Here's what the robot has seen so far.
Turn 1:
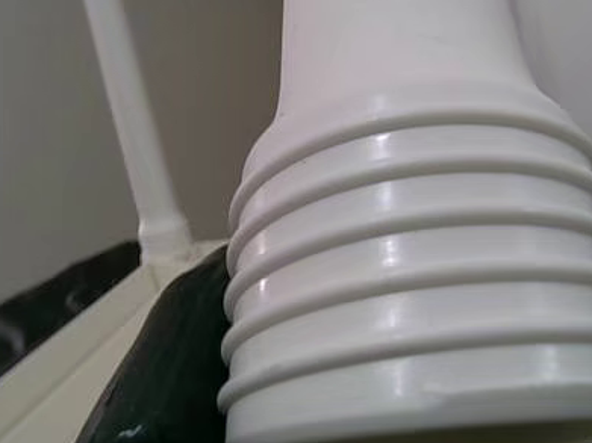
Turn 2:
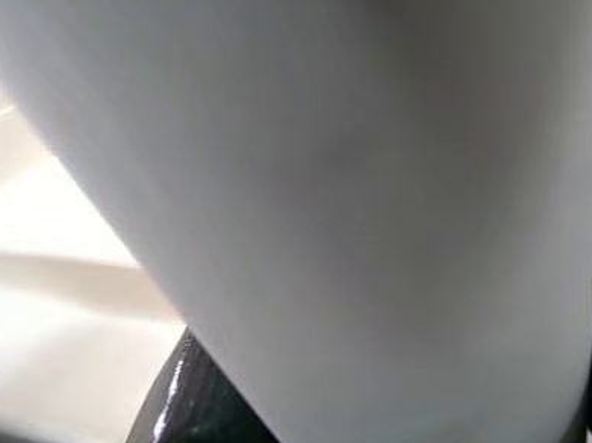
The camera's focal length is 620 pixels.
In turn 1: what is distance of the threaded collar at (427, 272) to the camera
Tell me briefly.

About 57 mm.

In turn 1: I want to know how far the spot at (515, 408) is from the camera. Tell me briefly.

Around 54 mm.

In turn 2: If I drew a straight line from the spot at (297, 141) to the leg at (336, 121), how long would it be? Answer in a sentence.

My estimate is 3 mm.

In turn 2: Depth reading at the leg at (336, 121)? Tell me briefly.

Somewhere near 47 mm.

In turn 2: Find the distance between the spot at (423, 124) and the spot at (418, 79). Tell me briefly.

Looks like 4 mm.

